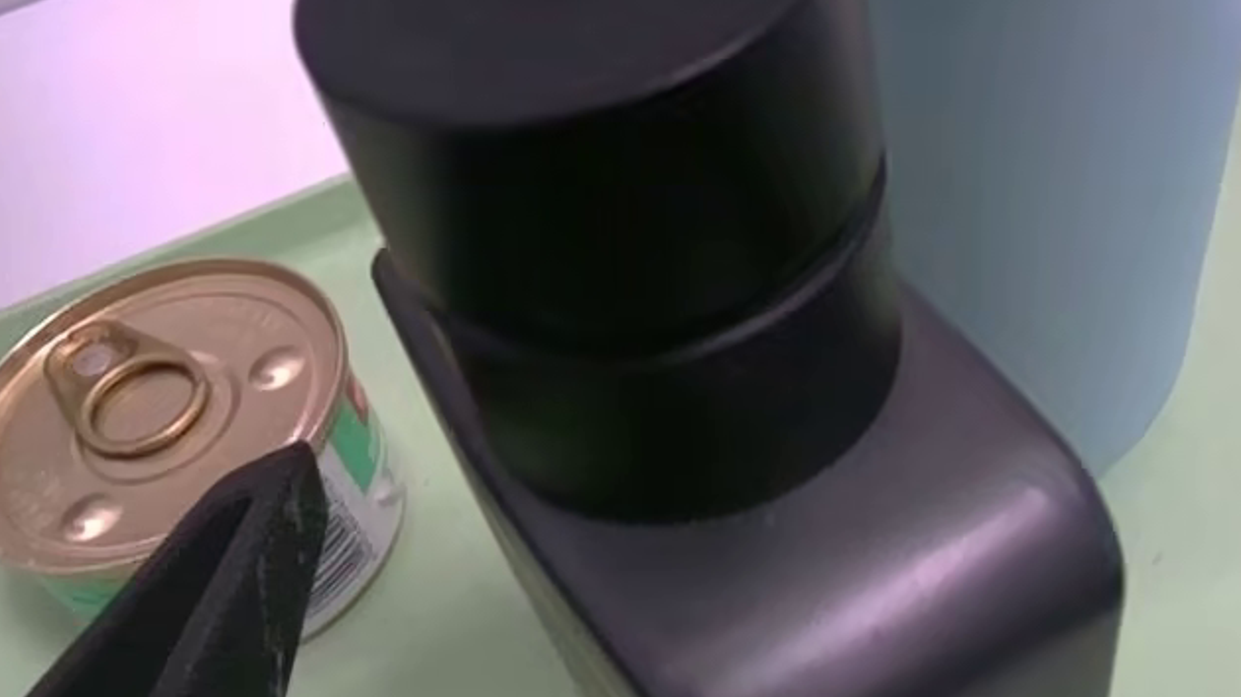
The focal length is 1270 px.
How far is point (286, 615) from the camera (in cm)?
11.3
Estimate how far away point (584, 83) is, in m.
0.063
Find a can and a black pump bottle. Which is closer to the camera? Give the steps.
Can: pixel (182, 371), depth ≈ 21.2 cm
Black pump bottle: pixel (794, 512), depth ≈ 8.6 cm
Comparison: 8.6 < 21.2
Closer: black pump bottle
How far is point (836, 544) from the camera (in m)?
0.085
